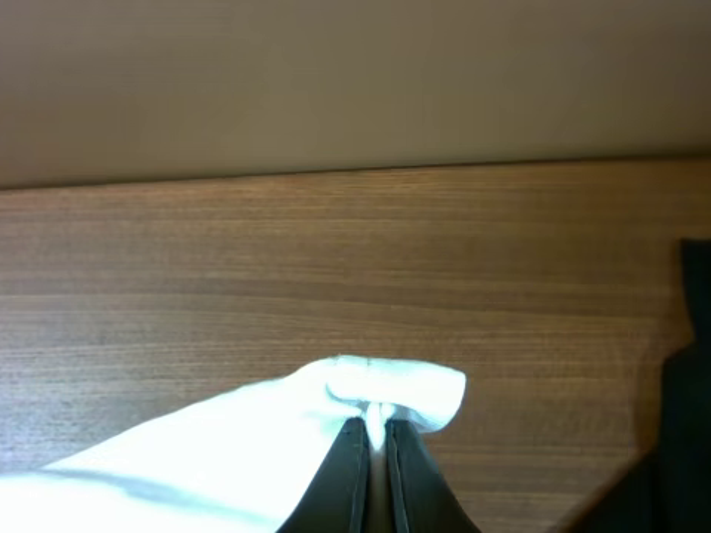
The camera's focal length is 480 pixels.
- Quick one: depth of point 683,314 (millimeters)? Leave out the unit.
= 330
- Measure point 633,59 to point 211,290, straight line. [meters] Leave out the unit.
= 0.331
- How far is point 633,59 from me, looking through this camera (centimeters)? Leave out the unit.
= 28.8
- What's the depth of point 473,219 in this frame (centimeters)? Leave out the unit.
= 37.5
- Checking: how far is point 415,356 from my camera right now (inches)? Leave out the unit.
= 13.3
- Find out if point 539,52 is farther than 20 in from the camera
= no
